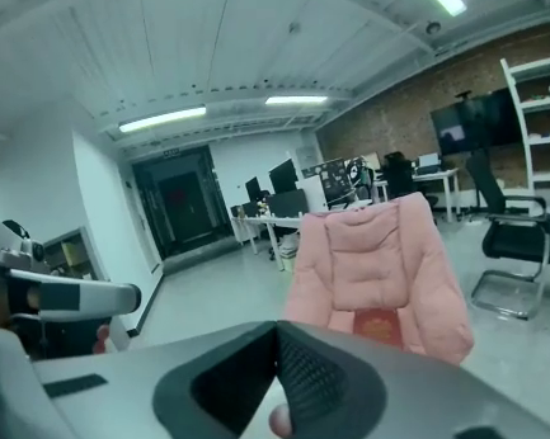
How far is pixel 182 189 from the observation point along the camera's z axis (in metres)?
4.17

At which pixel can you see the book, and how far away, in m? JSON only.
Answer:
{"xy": [379, 327], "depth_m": 0.576}

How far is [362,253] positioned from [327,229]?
219 millimetres

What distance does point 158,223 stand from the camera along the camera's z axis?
157.85 inches

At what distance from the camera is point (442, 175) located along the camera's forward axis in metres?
2.21

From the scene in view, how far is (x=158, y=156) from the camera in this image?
374.1 centimetres

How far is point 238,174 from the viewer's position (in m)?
4.43

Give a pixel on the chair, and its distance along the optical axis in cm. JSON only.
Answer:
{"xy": [372, 267], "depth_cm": 82.3}

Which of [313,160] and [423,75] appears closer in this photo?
[423,75]

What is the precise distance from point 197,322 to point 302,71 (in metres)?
3.91

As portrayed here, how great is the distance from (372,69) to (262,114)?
7.874 feet

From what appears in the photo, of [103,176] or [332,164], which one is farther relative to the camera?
[103,176]

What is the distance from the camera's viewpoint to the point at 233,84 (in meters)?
2.64

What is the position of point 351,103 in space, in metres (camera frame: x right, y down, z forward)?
(1.740, -2.693, 3.874)

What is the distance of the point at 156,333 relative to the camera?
170.7 cm

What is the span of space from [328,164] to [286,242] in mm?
1264

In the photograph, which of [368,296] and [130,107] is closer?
[368,296]

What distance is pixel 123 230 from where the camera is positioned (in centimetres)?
240.2

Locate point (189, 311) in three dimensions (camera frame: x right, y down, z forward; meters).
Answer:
(-1.036, 1.110, 2.075)
